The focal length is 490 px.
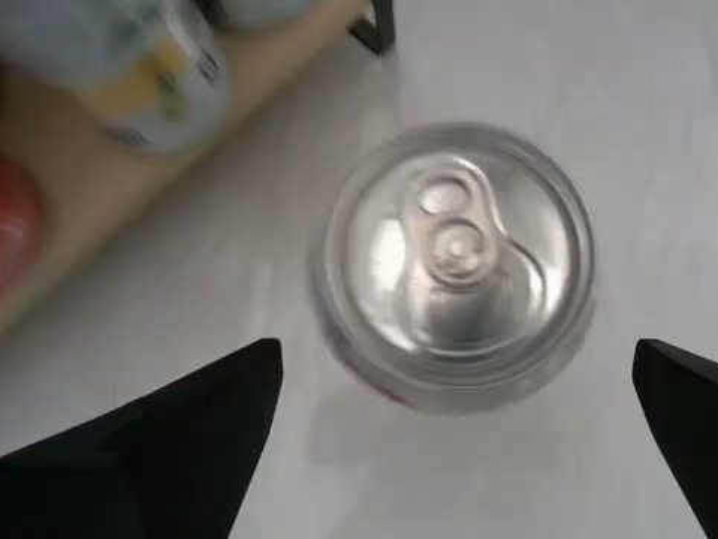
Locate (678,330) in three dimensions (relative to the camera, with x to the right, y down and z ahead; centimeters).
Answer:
(14.2, 2.7, 19.9)

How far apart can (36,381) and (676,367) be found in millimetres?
248

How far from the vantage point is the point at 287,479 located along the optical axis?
0.673 feet

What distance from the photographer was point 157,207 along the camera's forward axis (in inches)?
9.42

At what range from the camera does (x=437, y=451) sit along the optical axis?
0.658 feet

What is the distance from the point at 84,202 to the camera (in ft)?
0.615

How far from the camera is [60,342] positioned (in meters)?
0.230

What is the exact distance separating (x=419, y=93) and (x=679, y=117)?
12.8 cm

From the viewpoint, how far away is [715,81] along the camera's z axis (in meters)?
0.222

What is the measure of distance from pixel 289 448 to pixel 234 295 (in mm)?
71

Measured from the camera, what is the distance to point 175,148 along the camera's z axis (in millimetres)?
185

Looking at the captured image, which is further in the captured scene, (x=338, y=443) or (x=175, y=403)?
(x=338, y=443)

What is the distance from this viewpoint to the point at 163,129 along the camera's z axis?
17.3 cm

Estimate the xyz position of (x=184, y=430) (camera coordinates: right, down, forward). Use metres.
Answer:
(-0.025, 0.023, 0.072)

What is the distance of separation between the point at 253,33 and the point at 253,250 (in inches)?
3.57

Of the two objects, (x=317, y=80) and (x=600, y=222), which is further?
(x=317, y=80)

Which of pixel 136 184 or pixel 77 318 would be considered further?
pixel 77 318

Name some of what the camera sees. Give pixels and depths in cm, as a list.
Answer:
- shelf (62,225): 18.6 cm
